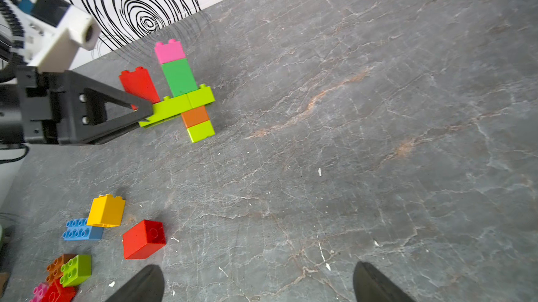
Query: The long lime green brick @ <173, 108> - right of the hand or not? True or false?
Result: false
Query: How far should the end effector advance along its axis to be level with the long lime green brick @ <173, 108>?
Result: 19 cm
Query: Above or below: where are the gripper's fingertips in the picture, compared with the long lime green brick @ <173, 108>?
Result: below
